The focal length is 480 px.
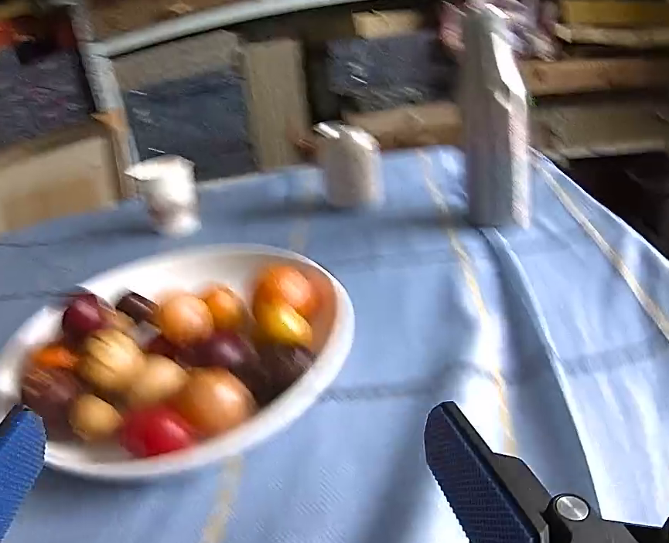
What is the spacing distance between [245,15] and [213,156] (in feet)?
1.505

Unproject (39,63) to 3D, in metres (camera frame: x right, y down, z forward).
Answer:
(-0.978, -0.735, 1.293)

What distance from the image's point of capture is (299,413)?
0.926ft

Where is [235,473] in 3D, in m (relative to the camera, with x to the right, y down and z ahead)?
(-0.052, 0.113, 0.245)

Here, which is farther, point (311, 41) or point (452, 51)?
point (311, 41)

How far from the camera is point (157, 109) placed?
1350 millimetres

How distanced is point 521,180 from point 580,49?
1.054 meters

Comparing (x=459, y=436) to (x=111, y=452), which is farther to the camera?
(x=111, y=452)

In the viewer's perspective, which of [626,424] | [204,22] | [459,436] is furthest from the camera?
[204,22]

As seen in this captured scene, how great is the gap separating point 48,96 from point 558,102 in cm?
164.7

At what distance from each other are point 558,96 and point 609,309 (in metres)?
1.160

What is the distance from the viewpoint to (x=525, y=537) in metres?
0.069

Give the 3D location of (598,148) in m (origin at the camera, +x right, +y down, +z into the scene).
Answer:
(0.832, -0.367, 1.278)

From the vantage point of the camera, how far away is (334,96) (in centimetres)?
145.5

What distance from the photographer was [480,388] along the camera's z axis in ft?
0.899

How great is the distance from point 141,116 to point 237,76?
1.087ft

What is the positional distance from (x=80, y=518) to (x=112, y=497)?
0.93 inches

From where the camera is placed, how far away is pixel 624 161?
1.335m

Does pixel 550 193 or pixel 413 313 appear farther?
pixel 550 193

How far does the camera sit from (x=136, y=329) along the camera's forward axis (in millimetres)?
346

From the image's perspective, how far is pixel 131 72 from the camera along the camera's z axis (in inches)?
51.12

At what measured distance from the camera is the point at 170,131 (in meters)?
1.384

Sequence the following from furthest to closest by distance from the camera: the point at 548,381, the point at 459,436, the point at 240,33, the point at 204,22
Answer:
the point at 240,33
the point at 204,22
the point at 548,381
the point at 459,436
